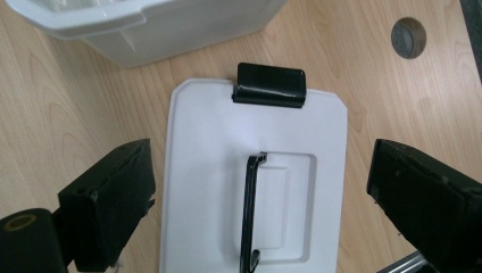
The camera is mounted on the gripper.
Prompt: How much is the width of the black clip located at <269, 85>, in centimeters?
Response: approximately 3.6 centimeters

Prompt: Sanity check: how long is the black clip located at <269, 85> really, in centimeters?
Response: approximately 6.3 centimeters

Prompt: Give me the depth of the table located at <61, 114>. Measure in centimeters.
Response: approximately 22.6 centimeters

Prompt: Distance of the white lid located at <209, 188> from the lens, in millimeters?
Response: approximately 226 millimeters

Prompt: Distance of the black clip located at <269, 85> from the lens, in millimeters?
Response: approximately 223 millimeters

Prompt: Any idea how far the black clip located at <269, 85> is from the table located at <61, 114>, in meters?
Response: approximately 0.192 meters

